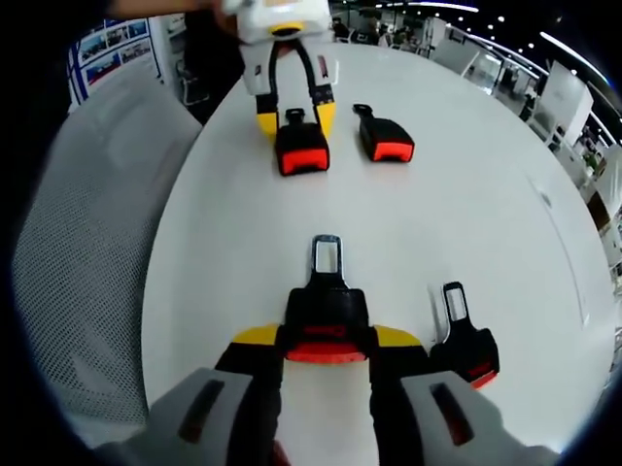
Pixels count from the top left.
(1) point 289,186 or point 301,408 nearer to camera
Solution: The nearer one is point 301,408.
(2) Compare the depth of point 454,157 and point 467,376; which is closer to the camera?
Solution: That's point 467,376.
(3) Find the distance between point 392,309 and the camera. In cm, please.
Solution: About 13.5 cm.
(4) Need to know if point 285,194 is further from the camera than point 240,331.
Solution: Yes
